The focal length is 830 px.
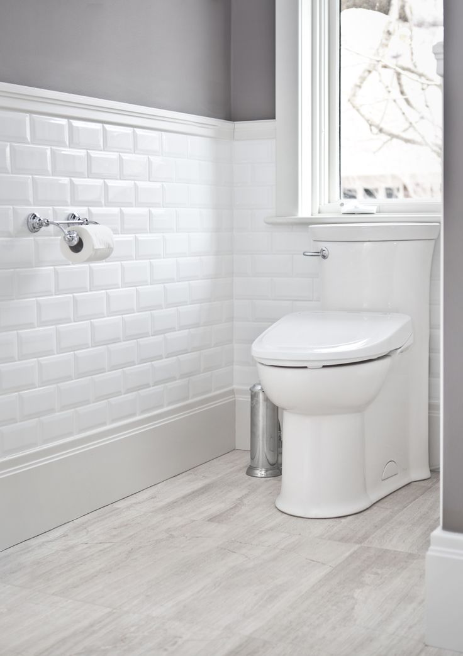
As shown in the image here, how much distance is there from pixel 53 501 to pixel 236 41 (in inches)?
76.6

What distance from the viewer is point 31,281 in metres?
2.36

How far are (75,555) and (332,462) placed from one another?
82 cm

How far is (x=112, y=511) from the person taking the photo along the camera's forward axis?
2633 millimetres

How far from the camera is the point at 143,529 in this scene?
2.47 metres

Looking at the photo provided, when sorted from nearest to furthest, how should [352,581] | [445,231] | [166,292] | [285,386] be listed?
[445,231] → [352,581] → [285,386] → [166,292]

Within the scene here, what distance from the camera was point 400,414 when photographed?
2852mm

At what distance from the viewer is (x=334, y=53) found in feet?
10.6

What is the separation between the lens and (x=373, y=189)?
128 inches

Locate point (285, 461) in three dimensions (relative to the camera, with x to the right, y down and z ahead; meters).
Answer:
(0.17, 0.42, 2.62)

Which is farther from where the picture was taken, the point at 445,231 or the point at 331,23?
the point at 331,23

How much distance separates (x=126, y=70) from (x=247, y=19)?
0.80 metres

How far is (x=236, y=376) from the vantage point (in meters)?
3.41

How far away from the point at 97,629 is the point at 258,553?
579 millimetres

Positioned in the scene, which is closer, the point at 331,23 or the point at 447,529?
the point at 447,529

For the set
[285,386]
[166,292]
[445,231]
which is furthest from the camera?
[166,292]

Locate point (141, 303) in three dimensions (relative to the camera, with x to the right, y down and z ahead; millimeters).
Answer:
(-309, -84, 2826)

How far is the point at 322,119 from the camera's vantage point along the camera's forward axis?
3271 mm

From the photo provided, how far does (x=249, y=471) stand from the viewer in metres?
3.04

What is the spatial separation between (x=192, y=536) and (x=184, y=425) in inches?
28.4

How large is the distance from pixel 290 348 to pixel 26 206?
86cm

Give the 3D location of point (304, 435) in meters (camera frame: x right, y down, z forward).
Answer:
(0.22, 0.33, 2.55)

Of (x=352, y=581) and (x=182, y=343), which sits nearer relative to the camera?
(x=352, y=581)
